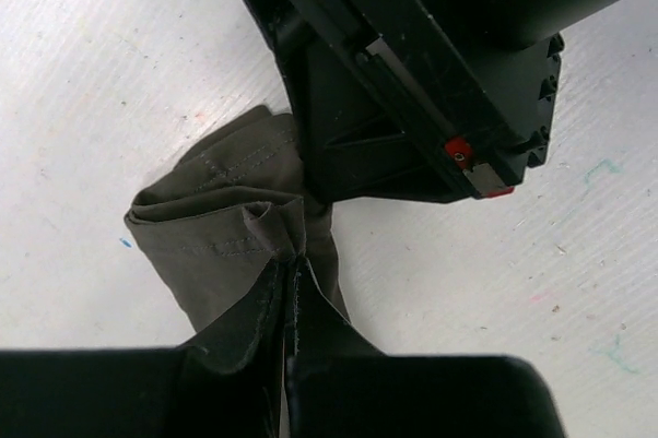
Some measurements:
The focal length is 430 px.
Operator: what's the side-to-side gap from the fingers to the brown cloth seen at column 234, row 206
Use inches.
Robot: Left 0.9 inches.
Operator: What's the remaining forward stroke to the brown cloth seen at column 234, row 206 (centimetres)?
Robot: Around 2.8 centimetres.
